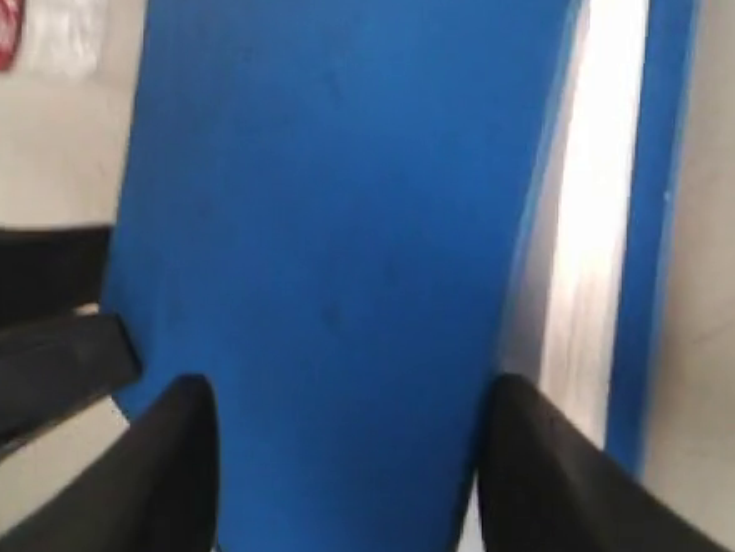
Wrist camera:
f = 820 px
1. In this photo, does pixel (24, 279) lie less than 36 cm from the point the shot was taken from?
yes
2. Could you estimate how far pixel (315, 94) is from the camera?
That's 14.8 cm.
3. How far is pixel (164, 472) away from pixel (130, 265)?
I get 13.5 cm.
4. From the camera, how far is pixel (485, 366)?
Roughly 11.2 cm from the viewpoint.
